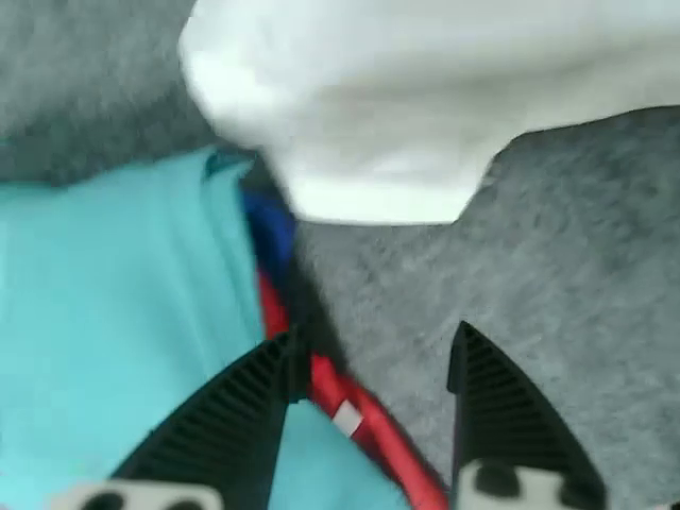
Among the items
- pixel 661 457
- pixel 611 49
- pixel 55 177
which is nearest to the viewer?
pixel 611 49

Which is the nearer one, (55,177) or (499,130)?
(499,130)

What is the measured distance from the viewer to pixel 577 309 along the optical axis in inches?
7.67

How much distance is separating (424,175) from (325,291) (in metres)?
0.07

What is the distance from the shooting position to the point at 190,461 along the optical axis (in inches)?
3.30

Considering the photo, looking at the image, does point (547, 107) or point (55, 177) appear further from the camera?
point (55, 177)

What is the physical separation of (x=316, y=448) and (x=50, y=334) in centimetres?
10.7

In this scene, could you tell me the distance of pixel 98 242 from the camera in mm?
150

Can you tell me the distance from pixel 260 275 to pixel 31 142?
0.14 m

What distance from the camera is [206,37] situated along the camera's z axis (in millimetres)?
197

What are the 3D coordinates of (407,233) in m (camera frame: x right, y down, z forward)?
(0.029, -0.009, 0.201)

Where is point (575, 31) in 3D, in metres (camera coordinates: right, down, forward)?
(0.085, -0.080, 0.171)

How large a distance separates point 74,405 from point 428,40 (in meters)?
0.18

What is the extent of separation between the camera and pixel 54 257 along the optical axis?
0.504 ft

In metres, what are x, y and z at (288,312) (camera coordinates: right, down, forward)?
(-0.023, 0.027, 0.222)

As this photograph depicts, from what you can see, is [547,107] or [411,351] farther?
[411,351]

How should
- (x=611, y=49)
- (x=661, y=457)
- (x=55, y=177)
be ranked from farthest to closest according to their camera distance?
(x=55, y=177) → (x=661, y=457) → (x=611, y=49)

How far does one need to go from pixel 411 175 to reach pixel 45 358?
0.15 meters

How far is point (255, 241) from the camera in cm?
18.0

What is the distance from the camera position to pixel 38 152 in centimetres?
22.9

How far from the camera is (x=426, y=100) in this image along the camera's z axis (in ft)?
0.61

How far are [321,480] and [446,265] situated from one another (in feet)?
0.34

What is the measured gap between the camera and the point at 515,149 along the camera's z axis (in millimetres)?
185
